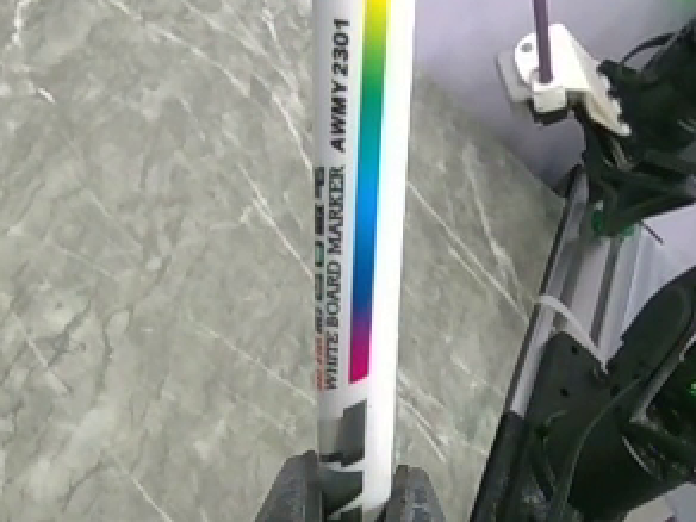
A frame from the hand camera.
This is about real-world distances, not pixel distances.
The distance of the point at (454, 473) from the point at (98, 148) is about 23 centimeters.
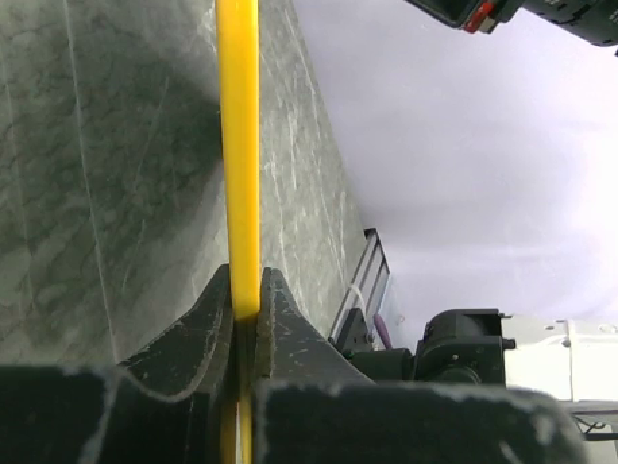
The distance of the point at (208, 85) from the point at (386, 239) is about 43 centimeters.
